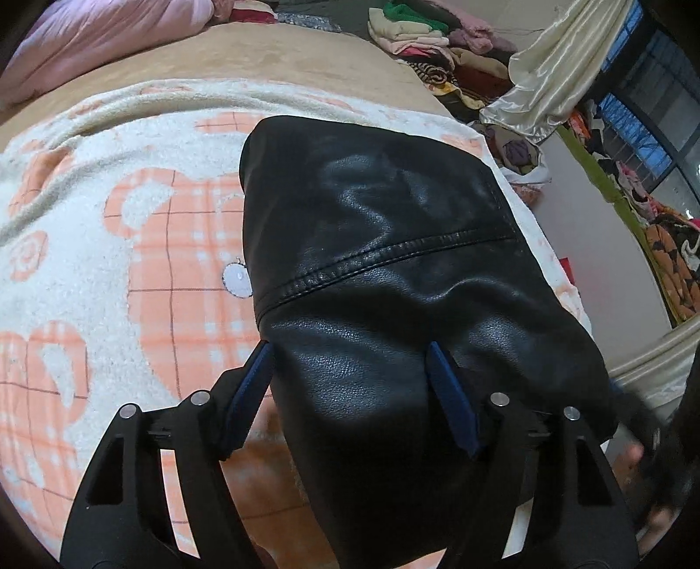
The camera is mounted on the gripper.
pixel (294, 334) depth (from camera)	116 millimetres
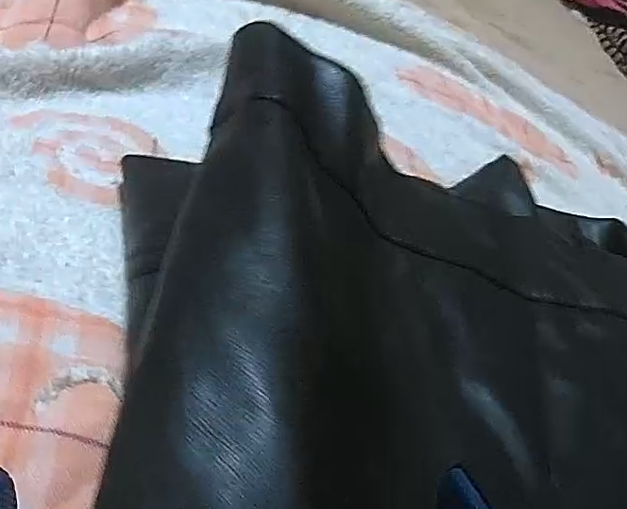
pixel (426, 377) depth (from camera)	170 millimetres
